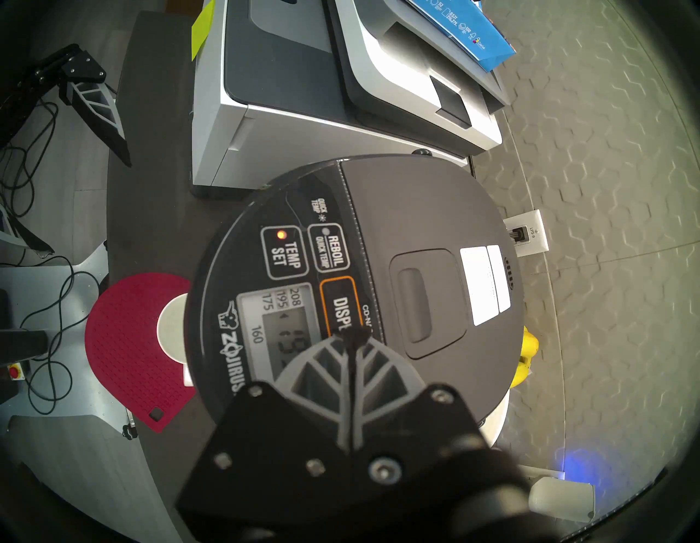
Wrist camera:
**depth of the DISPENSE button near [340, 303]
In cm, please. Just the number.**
11.8

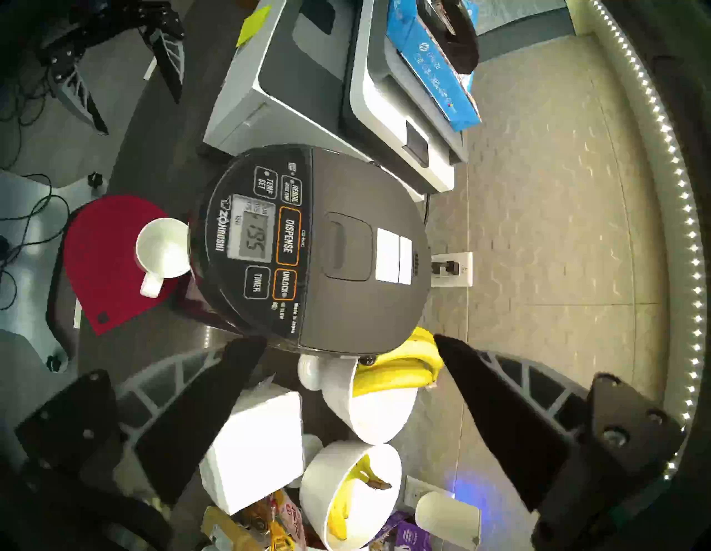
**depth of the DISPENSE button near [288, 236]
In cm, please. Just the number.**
20.2

